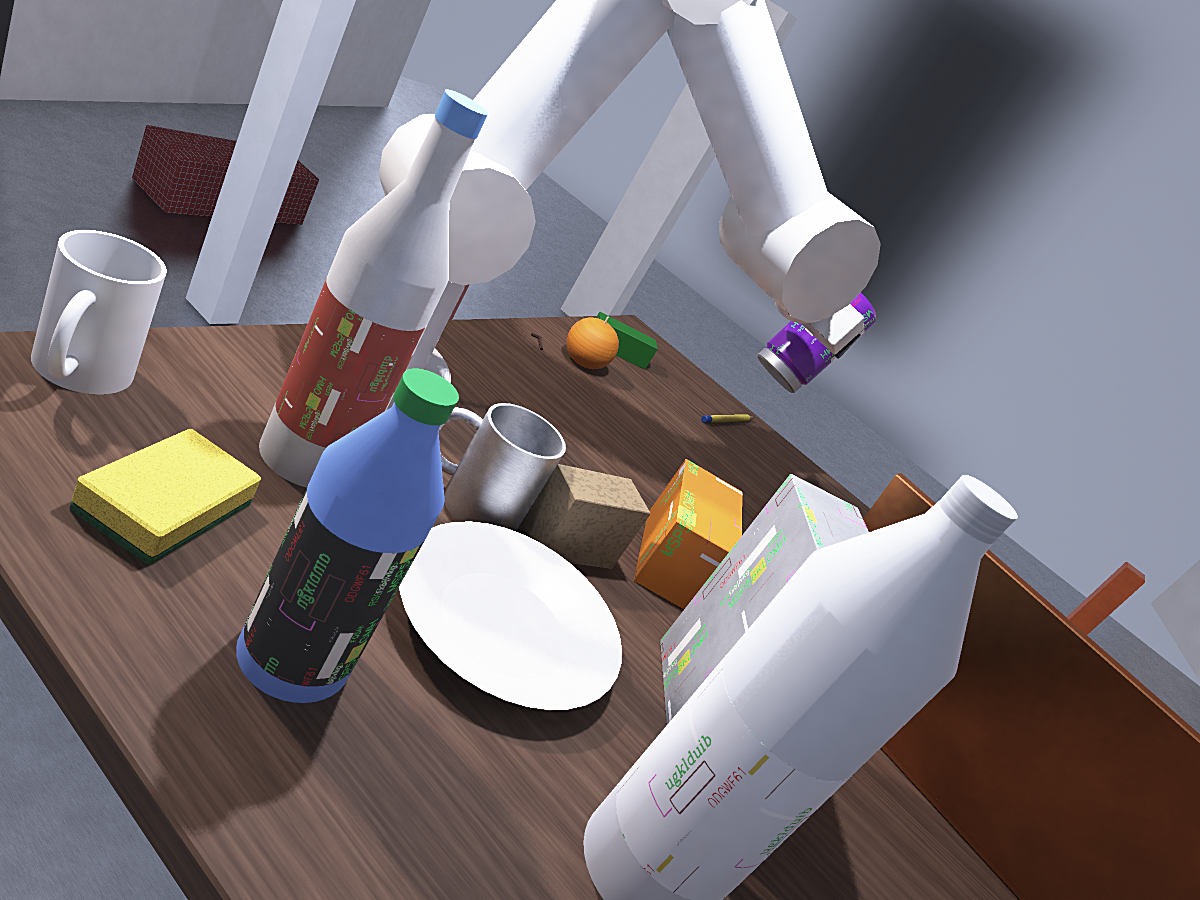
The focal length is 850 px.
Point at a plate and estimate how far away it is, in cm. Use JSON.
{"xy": [512, 616], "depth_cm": 64.3}
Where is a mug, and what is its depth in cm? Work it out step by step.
Location: (96, 312)
Endpoints: (78, 391), (117, 235)
Span in pixels = √((117 - 78)² + (391 - 235)²) = 161 px
Physical span ≈ 11.4 cm
Depth = focal length × physical span / span in pixels = 850 × 11.4 / 161 = 60.2 cm
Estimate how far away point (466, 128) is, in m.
0.540
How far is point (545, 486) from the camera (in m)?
0.733
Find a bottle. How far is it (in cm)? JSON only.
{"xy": [797, 704], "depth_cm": 41.1}
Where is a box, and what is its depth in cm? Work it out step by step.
Location: (586, 516)
Endpoints: (544, 486), (631, 540)
Span in pixels = √((631 - 544)² + (540 - 486)²) = 102 px
Physical span ≈ 9.0 cm
Depth = focal length × physical span / span in pixels = 850 × 9.0 / 102 = 75.0 cm
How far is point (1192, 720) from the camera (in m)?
4.001
